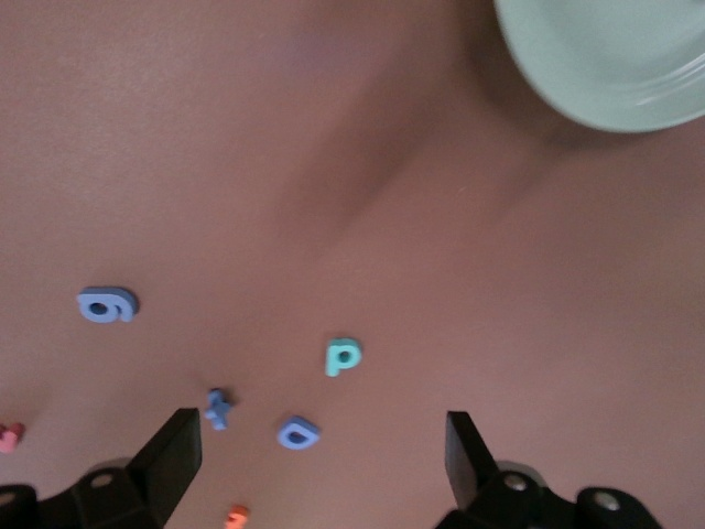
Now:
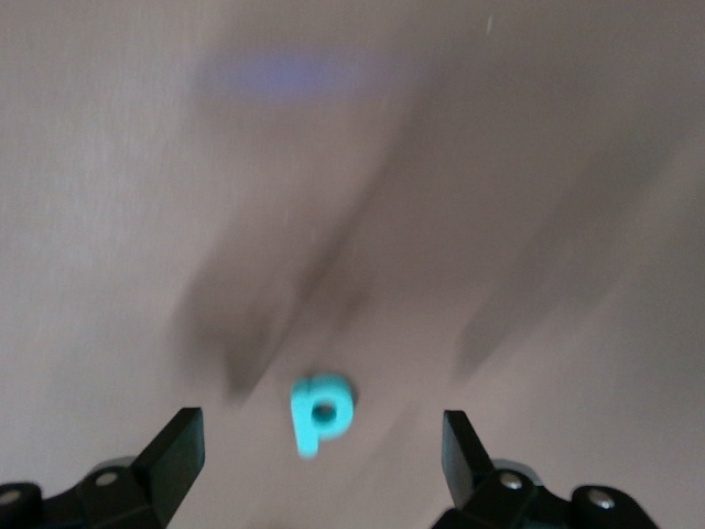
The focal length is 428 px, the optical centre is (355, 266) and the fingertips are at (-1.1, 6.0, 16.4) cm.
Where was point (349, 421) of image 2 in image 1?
[357, 362]
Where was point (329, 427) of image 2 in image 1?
[346, 363]
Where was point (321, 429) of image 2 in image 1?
[341, 363]
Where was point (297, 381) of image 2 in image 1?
[333, 340]
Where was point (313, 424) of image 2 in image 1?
[338, 361]
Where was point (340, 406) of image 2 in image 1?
[354, 353]
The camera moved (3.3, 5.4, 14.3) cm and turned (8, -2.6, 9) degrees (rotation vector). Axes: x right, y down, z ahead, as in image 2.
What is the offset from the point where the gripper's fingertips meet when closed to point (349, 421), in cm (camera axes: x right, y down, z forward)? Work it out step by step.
Same point in image 1: (357, 362)
Lens distortion: small
Corrected for the turn = (357, 362) rotated by (-8, 2.6, -9) degrees = (397, 424)
Disparity in x = 397 - 349 = 48 px
Pixels from centre = 397 - 355 = 42 px
Depth = (focal length × move right - pixels from centre × move ahead) / disparity = (428 × 3.3 - 42 × 14.3) / 48 = (1412.4 - 600.6) / 48 = 811.8 / 48 = 16.9 cm
Right of the camera = (x - centre x) × depth / focal length = (349 - 355) × 16.9 / 428 = -0.2 cm
Down from the camera = (y - centre y) × depth / focal length = (421 - 266) × 16.9 / 428 = 6.1 cm
From the fingertips = (right, down, depth) - fingertips = (-0.2, 6.1, 16.9) - (-1.1, 6.0, 16.4) = (0.9, 0.1, 0.5) cm
Is that point where the fingertips would close? yes
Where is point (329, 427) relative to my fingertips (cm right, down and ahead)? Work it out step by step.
Same point in image 1: (346, 363)
Lens distortion: small
Corrected for the turn = (346, 363) rotated by (-8, 2.6, -9) degrees = (386, 427)
Disparity in x = 386 - 329 = 57 px
Pixels from centre = 386 - 355 = 31 px
Depth = (focal length × move right - pixels from centre × move ahead) / disparity = (428 × 3.3 - 31 × 14.3) / 57 = (1412.4 - 443.3) / 57 = 969.1 / 57 = 17.0 cm
Right of the camera = (x - centre x) × depth / focal length = (329 - 355) × 17.0 / 428 = -1.0 cm
Down from the camera = (y - centre y) × depth / focal length = (427 - 266) × 17.0 / 428 = 6.4 cm
From the fingertips = (right, down, depth) - fingertips = (-1.0, 6.4, 17.0) - (-1.1, 6.0, 16.4) = (0.1, 0.4, 0.6) cm
Is that point where the fingertips would close? maybe
